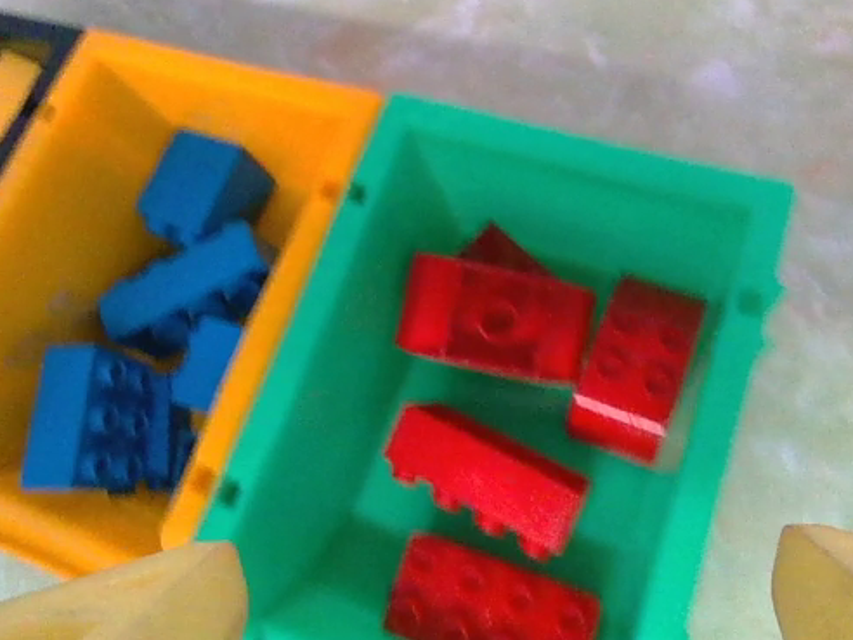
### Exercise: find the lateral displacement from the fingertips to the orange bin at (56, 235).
15.7 cm to the left

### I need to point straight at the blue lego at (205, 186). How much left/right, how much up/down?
11.4 cm to the left, then 0.3 cm up

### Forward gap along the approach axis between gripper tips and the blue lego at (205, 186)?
about 18.6 cm

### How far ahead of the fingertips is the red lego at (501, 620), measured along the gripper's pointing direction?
about 7.7 cm

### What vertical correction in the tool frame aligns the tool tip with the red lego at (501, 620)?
10.3 cm down

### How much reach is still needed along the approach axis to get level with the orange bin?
about 15.5 cm

